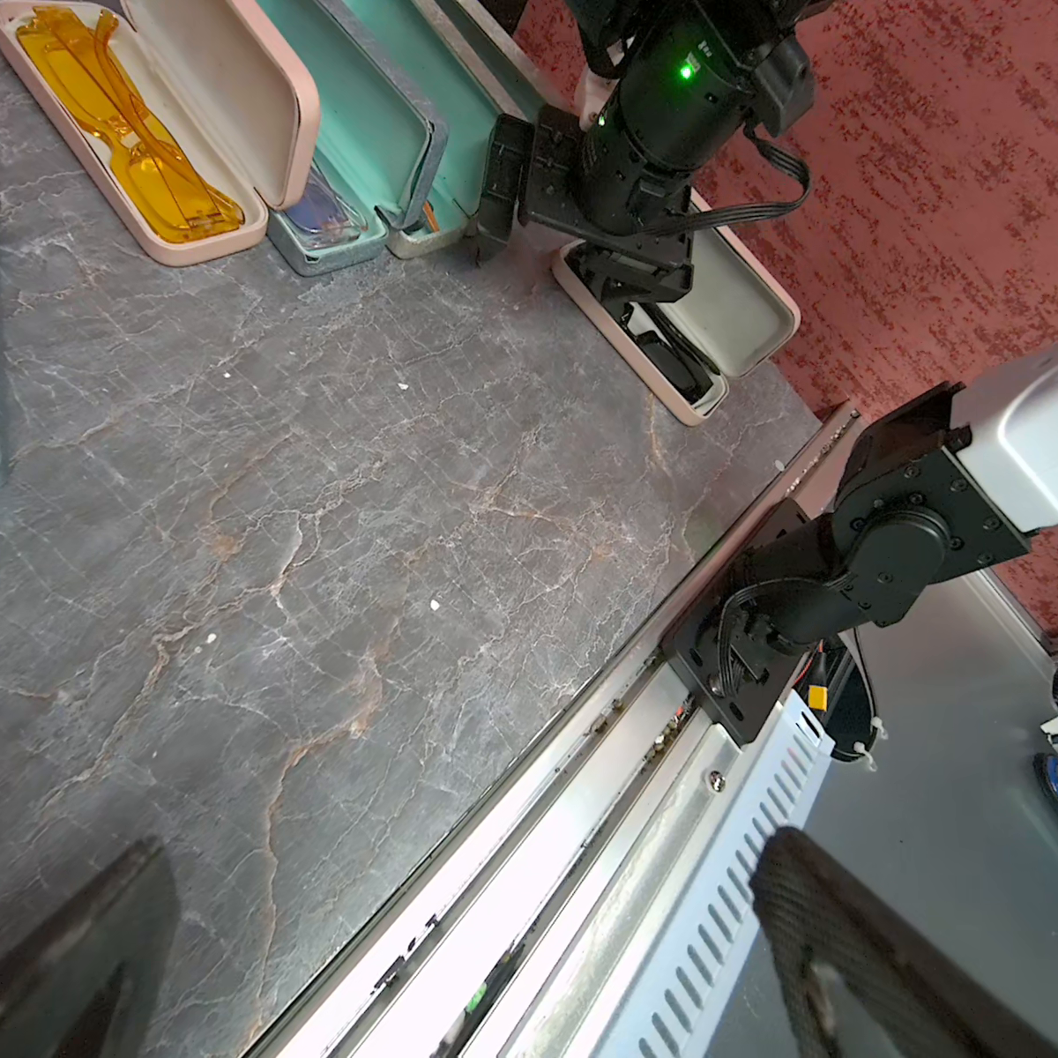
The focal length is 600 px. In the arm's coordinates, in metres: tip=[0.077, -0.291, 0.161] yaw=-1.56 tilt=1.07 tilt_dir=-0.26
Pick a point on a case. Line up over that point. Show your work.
Case: at (219, 75)
Spot straight below the gripper: (275, 886)
Offset right in the picture: about -0.097 m
Offset up in the picture: about 0.358 m
Picture right, in the arm's axes = (cos(yaw), sin(yaw)) = (cos(-1.56), sin(-1.56)) = (0.011, -1.000)
Picture up, in the arm's axes = (-sin(yaw), cos(yaw)) = (1.000, 0.011)
Move = offset right * picture right + offset up * picture up = -0.097 * (0.011, -1.000) + 0.358 * (1.000, 0.011) = (0.357, 0.101) m
Target = tip + move = (0.077, -0.291) + (0.357, 0.101) = (0.434, -0.190) m
Length of the move = sqrt(0.357^2 + 0.101^2) = 0.371 m
Already lined up (within 0.02 m)? 0.371 >= 0.02, so no
